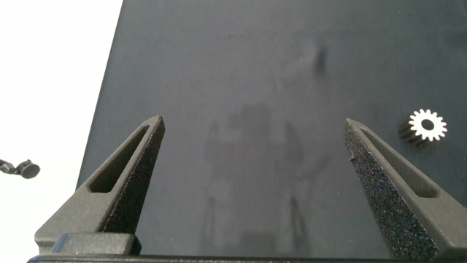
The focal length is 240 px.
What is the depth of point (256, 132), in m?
0.335
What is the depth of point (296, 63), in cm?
37.1
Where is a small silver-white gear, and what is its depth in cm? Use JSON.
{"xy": [424, 130], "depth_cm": 28.8}
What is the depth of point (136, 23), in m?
0.430
